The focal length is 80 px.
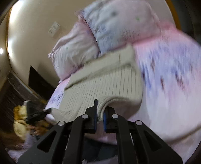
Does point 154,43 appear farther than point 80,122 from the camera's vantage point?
Yes

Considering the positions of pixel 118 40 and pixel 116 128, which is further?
pixel 118 40

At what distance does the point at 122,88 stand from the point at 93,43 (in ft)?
1.328

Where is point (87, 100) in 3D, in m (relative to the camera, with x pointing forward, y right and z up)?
(0.291, -0.044, -0.074)

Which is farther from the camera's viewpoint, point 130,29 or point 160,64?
point 130,29

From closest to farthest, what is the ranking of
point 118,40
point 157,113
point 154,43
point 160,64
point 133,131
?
1. point 133,131
2. point 157,113
3. point 160,64
4. point 154,43
5. point 118,40

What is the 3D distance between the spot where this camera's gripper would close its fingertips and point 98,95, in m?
0.147

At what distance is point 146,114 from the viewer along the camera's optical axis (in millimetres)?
141

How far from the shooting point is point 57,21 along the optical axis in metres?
0.483

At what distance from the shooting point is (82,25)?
448 millimetres

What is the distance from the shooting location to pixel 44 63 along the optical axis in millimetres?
892

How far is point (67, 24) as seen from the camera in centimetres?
50.1

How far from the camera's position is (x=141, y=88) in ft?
0.630

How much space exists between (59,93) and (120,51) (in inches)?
20.35

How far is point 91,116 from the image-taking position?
0.267ft

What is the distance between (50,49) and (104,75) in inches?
31.15

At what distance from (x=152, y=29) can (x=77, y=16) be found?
560mm

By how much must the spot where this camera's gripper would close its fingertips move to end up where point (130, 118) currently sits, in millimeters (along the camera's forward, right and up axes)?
(30, 76, -54)

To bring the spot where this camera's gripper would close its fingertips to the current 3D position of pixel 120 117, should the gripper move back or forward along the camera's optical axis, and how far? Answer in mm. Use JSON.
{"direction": "back", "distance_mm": 54}

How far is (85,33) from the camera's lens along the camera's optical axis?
0.476 m

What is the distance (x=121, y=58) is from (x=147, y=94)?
0.735 ft

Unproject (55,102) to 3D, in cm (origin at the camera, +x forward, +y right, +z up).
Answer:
(45.5, -29.3, -14.6)

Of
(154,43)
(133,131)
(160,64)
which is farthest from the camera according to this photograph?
(154,43)

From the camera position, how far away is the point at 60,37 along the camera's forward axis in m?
0.605

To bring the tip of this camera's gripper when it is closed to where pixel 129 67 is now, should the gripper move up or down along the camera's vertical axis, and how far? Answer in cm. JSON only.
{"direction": "up", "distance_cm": 9.0}

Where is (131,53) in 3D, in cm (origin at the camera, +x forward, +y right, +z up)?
(30.9, 15.2, 12.4)

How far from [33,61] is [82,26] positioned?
1.031 metres
